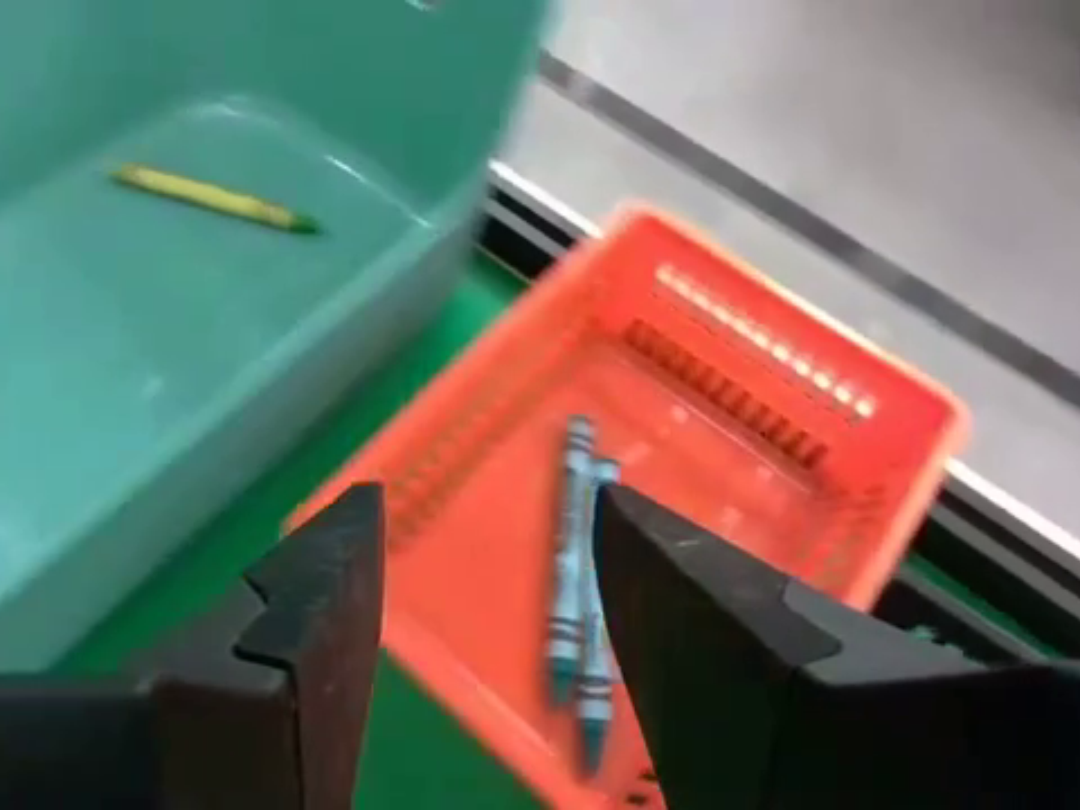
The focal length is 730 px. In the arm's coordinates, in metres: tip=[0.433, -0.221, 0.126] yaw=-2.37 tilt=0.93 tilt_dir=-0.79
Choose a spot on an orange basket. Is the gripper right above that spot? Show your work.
Orange basket: at (779, 417)
Spot straight below the gripper: (474, 687)
Gap right in the picture ≈ 0.101 m
Gap up in the picture ≈ 0.081 m
Picture right, in the arm's axes = (cos(yaw), sin(yaw)) = (cos(-2.37), sin(-2.37)) = (-0.717, -0.697)
Picture up, in the arm's axes = (-sin(yaw), cos(yaw)) = (0.697, -0.717)
Move = gap right × picture right + gap up × picture up = 0.101 × (-0.717, -0.697) + 0.081 × (0.697, -0.717) = (-0.016, -0.128) m
Target = tip + move = (0.433, -0.221) + (-0.016, -0.128) = (0.417, -0.349) m
Distance to move = √((-0.016)² + (-0.128)²) = 0.129 m
Lined up (within 0.02 m)? 0.129 ≥ 0.02, so no
